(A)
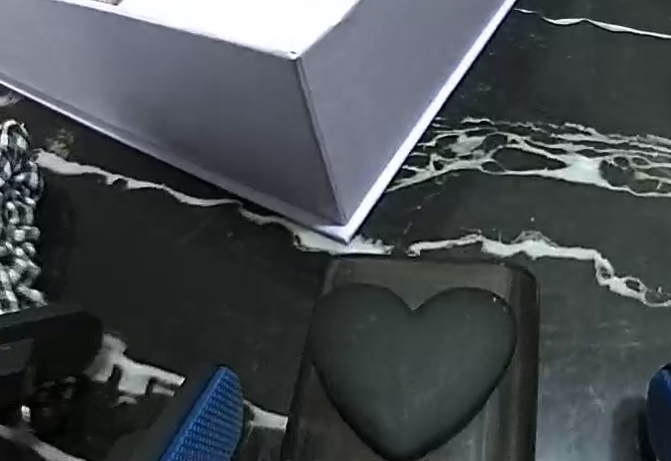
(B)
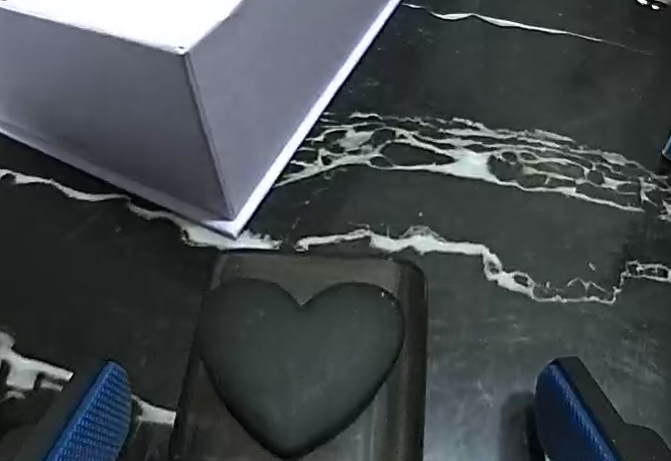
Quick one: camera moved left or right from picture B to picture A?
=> Left
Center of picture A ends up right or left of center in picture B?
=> Left
